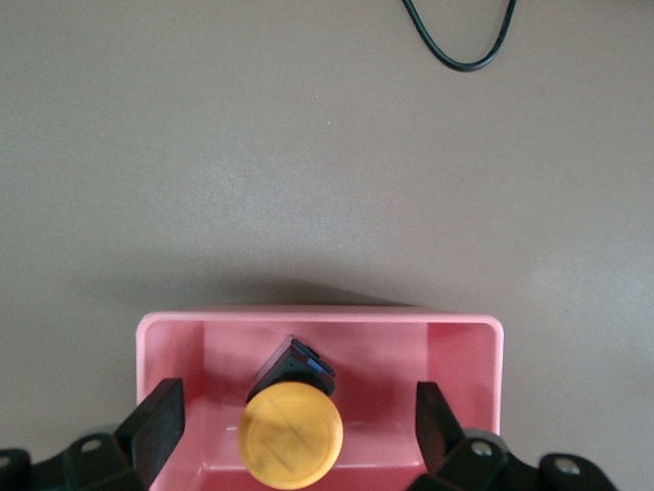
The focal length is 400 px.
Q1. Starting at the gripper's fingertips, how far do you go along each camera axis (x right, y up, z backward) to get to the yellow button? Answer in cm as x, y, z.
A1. -0.3, -0.4, 2.2

